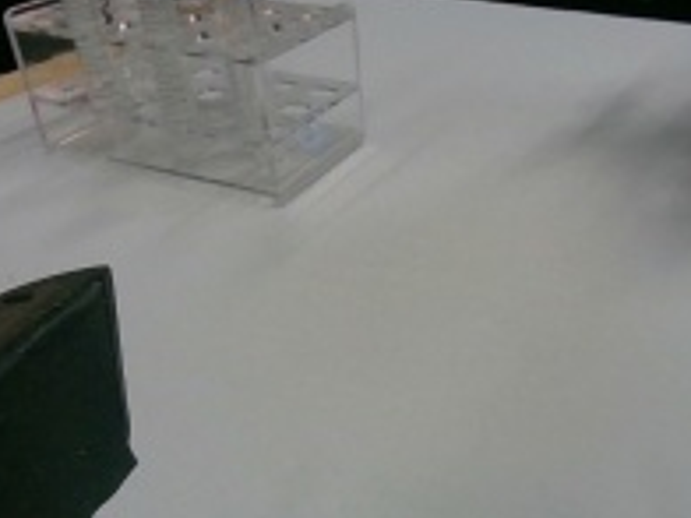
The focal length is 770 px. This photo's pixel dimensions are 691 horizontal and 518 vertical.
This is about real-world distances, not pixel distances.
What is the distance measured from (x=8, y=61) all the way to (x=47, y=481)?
100.47 inches

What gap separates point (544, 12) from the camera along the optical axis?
59.0cm

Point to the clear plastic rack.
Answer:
(262, 111)

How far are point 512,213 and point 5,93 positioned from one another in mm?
404

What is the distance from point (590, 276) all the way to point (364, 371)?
0.101 m

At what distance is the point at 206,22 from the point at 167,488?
0.769 feet

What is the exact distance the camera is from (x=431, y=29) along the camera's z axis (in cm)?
57.5

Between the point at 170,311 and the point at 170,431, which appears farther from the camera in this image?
the point at 170,311

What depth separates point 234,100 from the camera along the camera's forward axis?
13.82 inches

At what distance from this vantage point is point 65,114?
1.450 ft

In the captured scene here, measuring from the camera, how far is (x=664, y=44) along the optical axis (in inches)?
20.30

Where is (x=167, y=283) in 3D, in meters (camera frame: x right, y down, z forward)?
(-0.070, 0.010, 0.316)

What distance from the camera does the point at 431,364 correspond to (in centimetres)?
26.0

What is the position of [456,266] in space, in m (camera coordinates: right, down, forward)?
(0.046, 0.003, 0.310)

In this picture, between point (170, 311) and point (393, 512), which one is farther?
point (170, 311)

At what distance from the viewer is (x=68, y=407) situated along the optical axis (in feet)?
0.263

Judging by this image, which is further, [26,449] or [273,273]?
[273,273]

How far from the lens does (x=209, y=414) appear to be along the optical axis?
0.820ft
